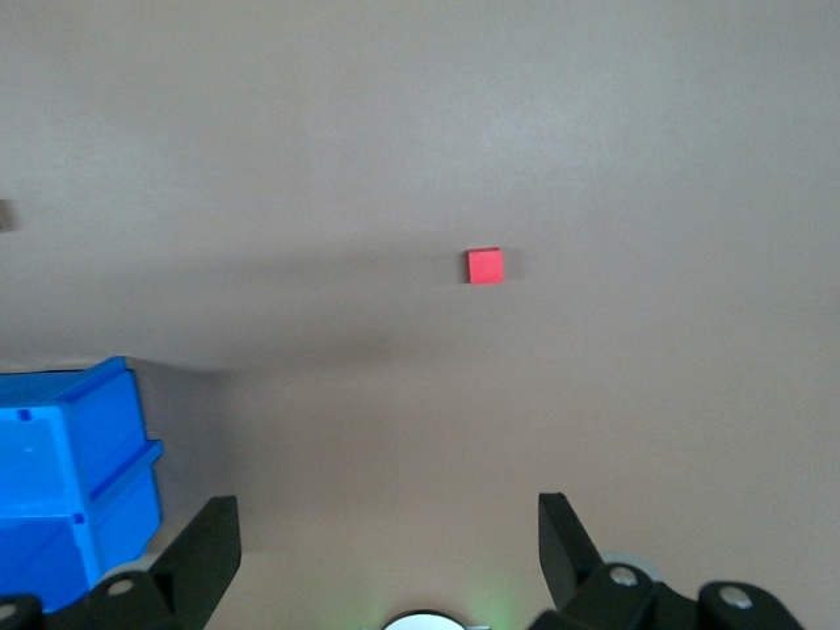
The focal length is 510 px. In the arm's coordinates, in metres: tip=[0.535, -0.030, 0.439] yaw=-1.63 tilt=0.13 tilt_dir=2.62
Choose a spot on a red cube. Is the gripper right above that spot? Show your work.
Red cube: at (486, 261)
Going straight down, the gripper lands at: (432, 280)
Gap right in the picture ≈ 0.061 m
Gap up in the picture ≈ 0.026 m
Picture right, in the arm's axes = (cos(yaw), sin(yaw)) = (cos(-1.63), sin(-1.63)) = (-0.059, -0.998)
Picture up, in the arm's axes = (-sin(yaw), cos(yaw)) = (0.998, -0.059)
Move = gap right × picture right + gap up × picture up = 0.061 × (-0.059, -0.998) + 0.026 × (0.998, -0.059) = (0.022, -0.062) m
Goal = tip + move = (0.535, -0.030) + (0.022, -0.062) = (0.557, -0.092) m
Distance to move = √(0.022² + (-0.062)²) = 0.066 m
Lined up (within 0.02 m)? 0.066 ≥ 0.02, so no
